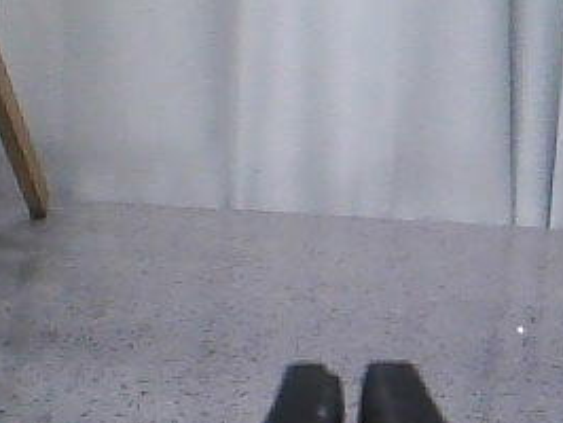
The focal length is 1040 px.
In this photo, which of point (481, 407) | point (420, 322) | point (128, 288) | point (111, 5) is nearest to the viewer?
point (481, 407)

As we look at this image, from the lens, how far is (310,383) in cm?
10.5

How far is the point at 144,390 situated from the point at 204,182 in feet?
0.995

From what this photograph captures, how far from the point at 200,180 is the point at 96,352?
26.5 centimetres

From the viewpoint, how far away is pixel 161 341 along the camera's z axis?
0.504 metres

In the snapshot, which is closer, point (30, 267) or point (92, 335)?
point (92, 335)

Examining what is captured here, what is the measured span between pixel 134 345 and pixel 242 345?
0.050 meters

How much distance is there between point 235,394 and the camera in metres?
0.450

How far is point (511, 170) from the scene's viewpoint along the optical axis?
0.723 metres

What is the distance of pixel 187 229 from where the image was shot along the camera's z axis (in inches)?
27.04

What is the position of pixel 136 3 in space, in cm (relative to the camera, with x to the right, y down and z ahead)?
(-9.7, -14.0, 70.3)

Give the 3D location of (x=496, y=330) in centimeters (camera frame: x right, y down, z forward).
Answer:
(10.9, 6.0, 52.6)

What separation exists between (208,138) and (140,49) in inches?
3.02

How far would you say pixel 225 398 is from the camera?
44.5 centimetres

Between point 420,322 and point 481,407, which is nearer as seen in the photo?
point 481,407

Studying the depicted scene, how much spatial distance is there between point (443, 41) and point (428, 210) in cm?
11.9

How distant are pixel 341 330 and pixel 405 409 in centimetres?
42.4

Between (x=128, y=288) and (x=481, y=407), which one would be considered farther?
(x=128, y=288)

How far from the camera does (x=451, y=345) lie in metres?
0.506

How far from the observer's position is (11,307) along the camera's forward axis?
21.30 inches

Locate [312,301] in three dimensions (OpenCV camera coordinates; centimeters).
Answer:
(1.7, 4.8, 55.9)

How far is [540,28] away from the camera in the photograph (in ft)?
2.287

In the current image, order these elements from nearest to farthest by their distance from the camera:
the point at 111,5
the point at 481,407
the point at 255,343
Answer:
the point at 481,407 < the point at 255,343 < the point at 111,5
